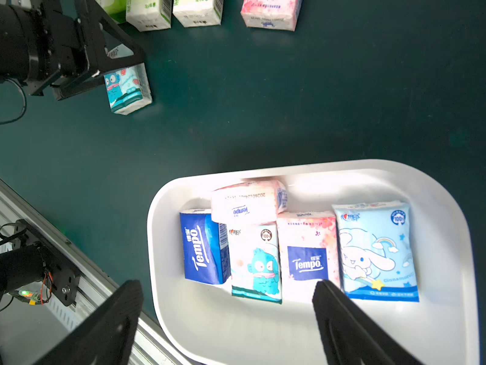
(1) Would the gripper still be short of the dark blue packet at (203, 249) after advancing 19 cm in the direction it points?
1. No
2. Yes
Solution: 1
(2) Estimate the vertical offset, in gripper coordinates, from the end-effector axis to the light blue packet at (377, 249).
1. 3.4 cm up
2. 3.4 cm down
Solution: 2
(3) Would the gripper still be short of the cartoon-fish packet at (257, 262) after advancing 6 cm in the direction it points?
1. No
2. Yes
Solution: 2
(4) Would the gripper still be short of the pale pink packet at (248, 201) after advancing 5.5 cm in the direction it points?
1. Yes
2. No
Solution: 1
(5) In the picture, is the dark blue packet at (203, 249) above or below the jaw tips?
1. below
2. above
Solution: 2
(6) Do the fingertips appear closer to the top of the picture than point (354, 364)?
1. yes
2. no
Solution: 1
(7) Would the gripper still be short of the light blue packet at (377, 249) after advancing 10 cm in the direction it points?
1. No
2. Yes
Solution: 1
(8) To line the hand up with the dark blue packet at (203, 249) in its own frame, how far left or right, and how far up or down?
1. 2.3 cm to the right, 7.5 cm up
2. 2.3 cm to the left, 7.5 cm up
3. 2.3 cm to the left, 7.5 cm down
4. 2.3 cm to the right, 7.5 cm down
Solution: 3
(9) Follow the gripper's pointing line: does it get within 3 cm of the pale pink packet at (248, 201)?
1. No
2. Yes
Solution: 2
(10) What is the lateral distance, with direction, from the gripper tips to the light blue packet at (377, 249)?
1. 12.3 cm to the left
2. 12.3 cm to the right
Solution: 2
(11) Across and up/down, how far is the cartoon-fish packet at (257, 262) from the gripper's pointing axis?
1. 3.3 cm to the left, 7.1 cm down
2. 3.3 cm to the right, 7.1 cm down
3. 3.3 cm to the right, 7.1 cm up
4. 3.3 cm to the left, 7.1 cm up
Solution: 2
